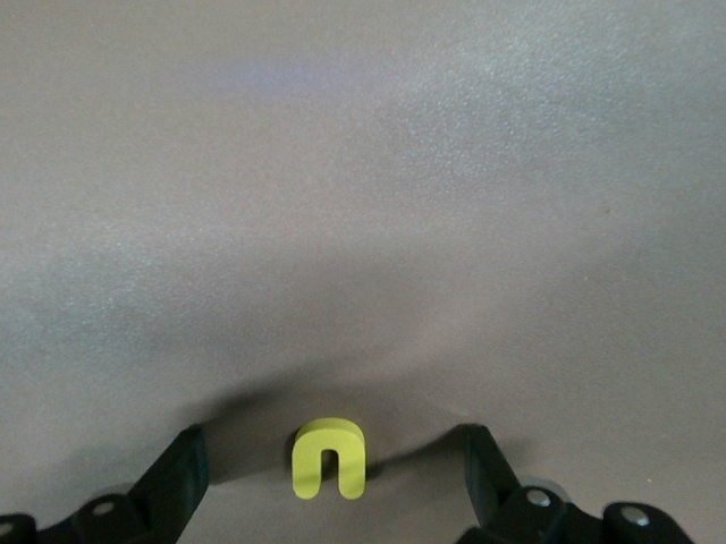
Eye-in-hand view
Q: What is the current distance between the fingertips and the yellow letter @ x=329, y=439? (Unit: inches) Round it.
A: 1
